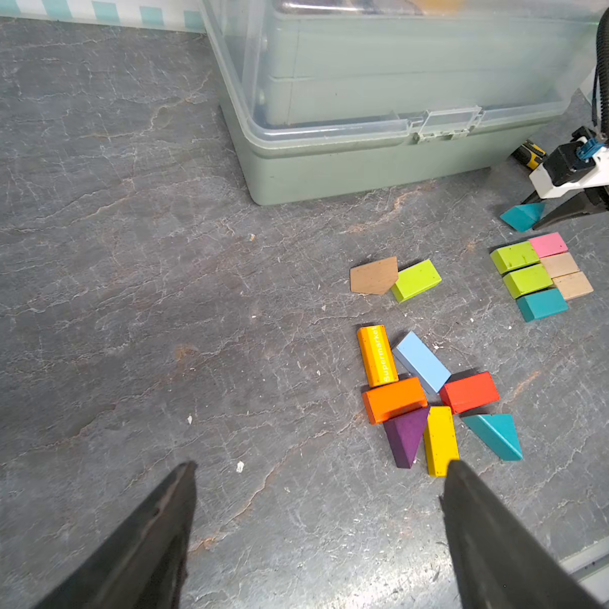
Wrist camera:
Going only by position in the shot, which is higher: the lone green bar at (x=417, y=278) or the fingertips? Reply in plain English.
The lone green bar at (x=417, y=278) is higher in the shot.
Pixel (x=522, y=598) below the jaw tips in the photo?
Yes.
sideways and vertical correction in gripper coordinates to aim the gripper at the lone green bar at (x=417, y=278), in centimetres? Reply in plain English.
The alignment correction needed for the lone green bar at (x=417, y=278) in the end effector's frame is 11.7 centimetres to the right and 7.6 centimetres down.
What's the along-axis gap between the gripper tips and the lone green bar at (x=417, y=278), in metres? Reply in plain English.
Moving straight along its axis, the tool tip reaches the level of the lone green bar at (x=417, y=278) after 0.302 metres.
